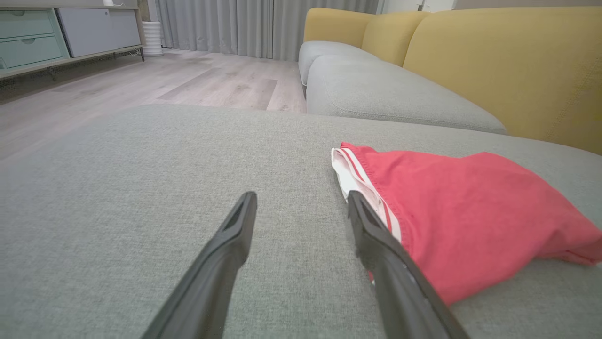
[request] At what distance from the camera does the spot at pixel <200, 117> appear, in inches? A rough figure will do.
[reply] The spot at pixel <200, 117> sits about 14 in away.
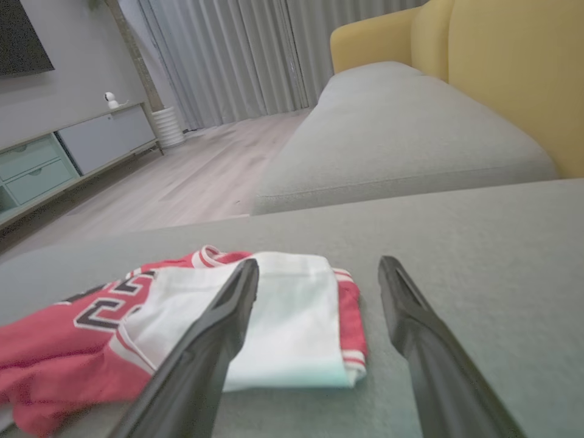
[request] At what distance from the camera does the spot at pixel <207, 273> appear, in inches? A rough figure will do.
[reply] The spot at pixel <207, 273> sits about 9 in away.
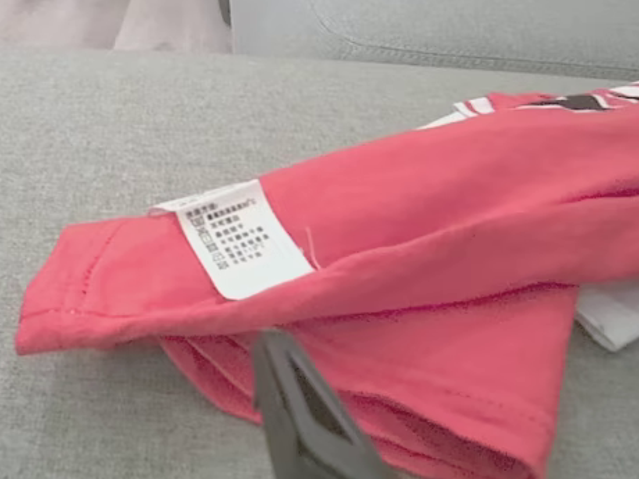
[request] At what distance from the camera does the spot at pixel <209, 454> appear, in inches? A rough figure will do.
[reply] The spot at pixel <209, 454> sits about 7 in away.
